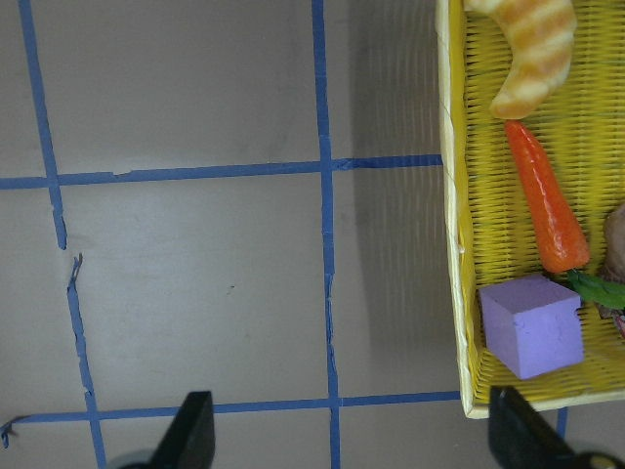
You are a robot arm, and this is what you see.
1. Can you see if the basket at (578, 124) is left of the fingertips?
Nope
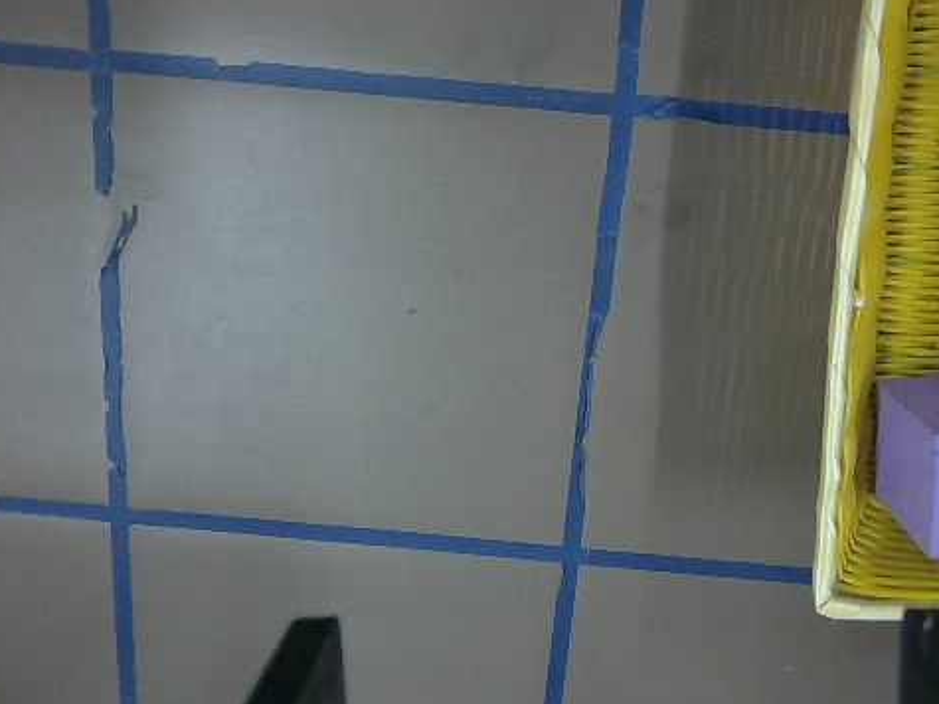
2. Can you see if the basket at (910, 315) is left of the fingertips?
Nope
